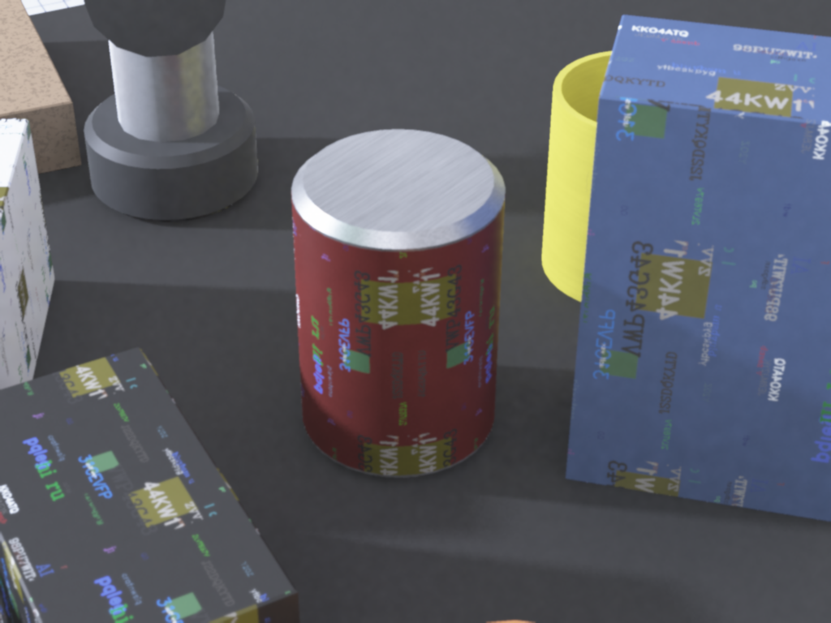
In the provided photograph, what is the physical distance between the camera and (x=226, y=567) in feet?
1.44

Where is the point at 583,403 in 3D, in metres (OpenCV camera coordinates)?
(0.059, 0.033, 0.560)

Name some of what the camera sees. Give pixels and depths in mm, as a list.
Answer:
- can (398, 299): 529 mm

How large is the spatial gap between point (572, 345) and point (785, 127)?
0.19 m

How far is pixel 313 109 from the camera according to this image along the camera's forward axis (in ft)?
2.62

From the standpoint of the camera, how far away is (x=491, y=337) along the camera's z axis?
0.57 metres

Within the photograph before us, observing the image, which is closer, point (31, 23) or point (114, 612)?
point (114, 612)

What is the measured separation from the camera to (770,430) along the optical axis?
0.55 m

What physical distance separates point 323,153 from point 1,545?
183mm

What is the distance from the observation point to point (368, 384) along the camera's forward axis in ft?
1.81

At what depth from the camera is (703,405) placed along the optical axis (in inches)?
21.58

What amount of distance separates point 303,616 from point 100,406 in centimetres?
10.2

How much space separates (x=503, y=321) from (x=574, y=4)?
0.989 ft

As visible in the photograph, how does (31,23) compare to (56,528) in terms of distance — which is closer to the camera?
(56,528)

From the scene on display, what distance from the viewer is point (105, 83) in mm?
820

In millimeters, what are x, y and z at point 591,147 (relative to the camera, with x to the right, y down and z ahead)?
(70, -65, 626)

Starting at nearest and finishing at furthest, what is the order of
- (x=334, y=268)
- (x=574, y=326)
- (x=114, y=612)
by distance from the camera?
(x=114, y=612), (x=334, y=268), (x=574, y=326)

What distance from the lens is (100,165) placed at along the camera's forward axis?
70.9cm
